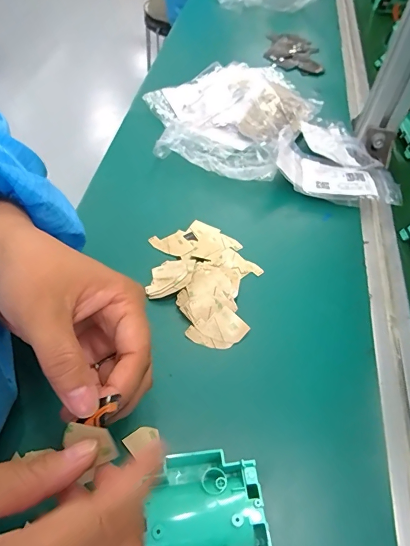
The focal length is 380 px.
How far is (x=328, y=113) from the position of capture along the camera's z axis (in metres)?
0.534

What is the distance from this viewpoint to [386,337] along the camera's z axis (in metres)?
0.332

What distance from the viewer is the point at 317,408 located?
0.286m

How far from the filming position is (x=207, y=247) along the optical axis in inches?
14.79

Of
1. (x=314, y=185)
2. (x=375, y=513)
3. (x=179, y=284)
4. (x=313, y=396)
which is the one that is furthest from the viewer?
(x=314, y=185)

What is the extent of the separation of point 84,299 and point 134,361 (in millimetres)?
45

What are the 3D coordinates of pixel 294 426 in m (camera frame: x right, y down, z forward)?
(0.068, 0.116, 0.278)

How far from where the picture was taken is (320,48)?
70.1 centimetres

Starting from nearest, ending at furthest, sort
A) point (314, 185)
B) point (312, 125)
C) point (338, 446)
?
1. point (338, 446)
2. point (314, 185)
3. point (312, 125)

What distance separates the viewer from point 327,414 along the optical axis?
0.284 meters

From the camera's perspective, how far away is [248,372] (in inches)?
11.91

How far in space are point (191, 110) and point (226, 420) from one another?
0.415 m

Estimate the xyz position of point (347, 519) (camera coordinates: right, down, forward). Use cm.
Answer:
(9.5, 16.3, 23.6)

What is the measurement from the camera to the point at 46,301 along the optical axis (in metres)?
0.192

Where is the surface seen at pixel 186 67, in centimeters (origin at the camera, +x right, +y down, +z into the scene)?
(-5.8, -63.6, 127.4)

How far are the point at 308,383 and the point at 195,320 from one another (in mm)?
106

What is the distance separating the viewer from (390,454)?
10.39 inches

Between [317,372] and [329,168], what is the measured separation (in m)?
0.261

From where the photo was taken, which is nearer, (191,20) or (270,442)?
(270,442)

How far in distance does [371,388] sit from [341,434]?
0.049 meters

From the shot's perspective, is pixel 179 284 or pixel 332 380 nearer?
pixel 332 380

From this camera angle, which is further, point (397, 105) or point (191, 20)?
point (191, 20)

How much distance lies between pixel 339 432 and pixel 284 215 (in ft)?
0.775
